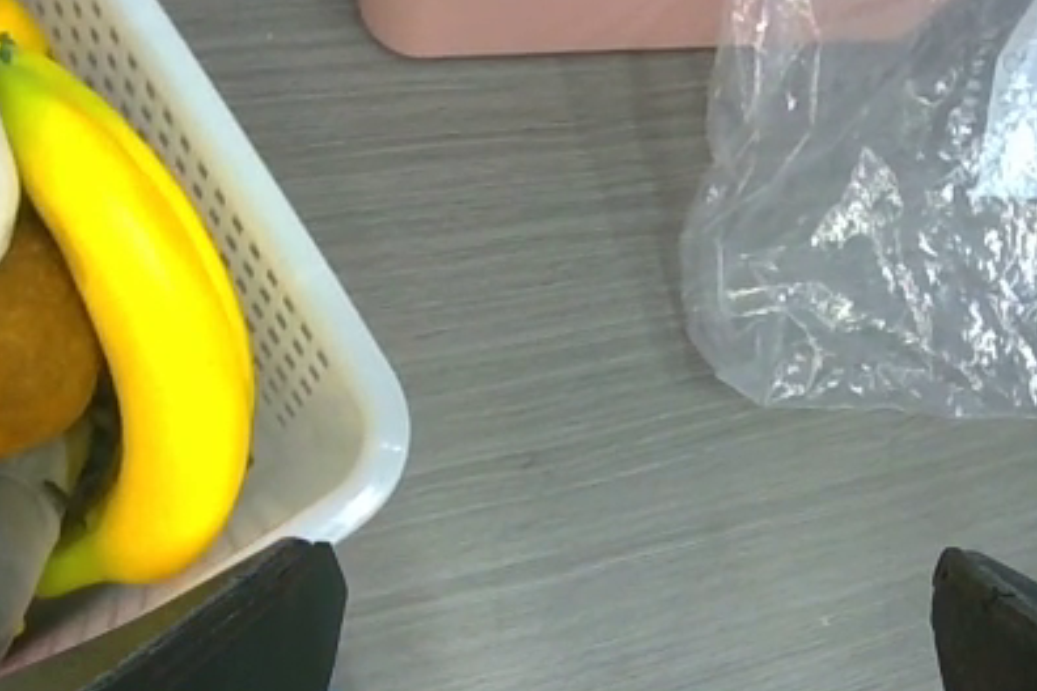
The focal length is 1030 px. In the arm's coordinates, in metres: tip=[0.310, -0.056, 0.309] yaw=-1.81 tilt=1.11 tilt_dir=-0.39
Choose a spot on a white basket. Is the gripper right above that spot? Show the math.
White basket: at (328, 456)
Going straight down, the gripper lands at: (431, 633)
Error right in the image ≈ -0.044 m
Error up in the image ≈ 0.055 m
Image right, in the arm's axes = (cos(yaw), sin(yaw)) = (cos(-1.81), sin(-1.81)) = (-0.237, -0.972)
Image up, in the arm's axes = (-sin(yaw), cos(yaw)) = (0.972, -0.237)
Move = error right * image right + error up * image up = -0.044 * (-0.237, -0.972) + 0.055 * (0.972, -0.237) = (0.064, 0.030) m
Goal = tip + move = (0.310, -0.056) + (0.064, 0.030) = (0.374, -0.026) m
Distance to move = sqrt(0.064^2 + 0.030^2) = 0.071 m
Lined up (within 0.02 m)? 0.071 >= 0.02, so no
